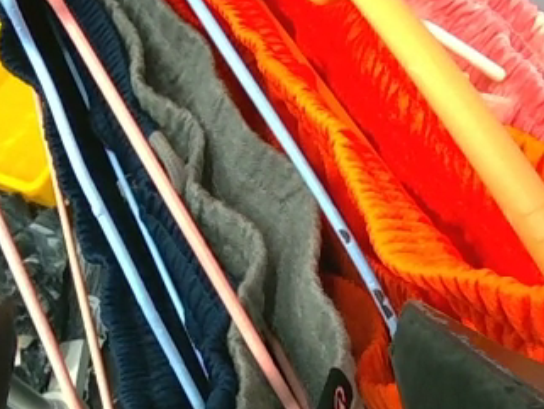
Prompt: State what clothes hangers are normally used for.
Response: Hanging up clothes

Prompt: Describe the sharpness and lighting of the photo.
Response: Bright, slightly soft and grainy

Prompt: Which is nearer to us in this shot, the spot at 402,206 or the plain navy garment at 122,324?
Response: The spot at 402,206

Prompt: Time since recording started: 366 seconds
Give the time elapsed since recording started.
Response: 366 seconds have elapsed since recording started.

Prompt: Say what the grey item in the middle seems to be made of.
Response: It seems to be made of a soft, slightly fuzzy fabric.

